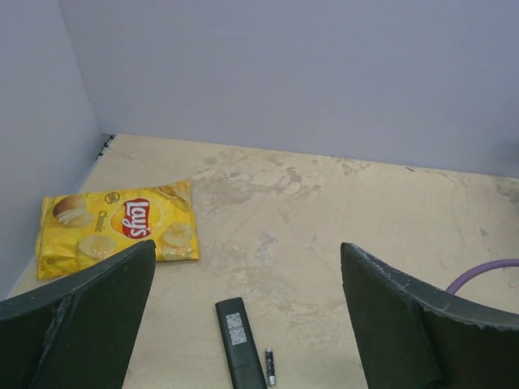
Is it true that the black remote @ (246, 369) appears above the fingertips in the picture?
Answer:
no
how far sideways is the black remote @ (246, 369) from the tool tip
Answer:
1.5 centimeters left
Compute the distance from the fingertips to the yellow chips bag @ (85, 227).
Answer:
43.4 centimeters
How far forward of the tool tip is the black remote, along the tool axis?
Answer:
1.9 centimeters
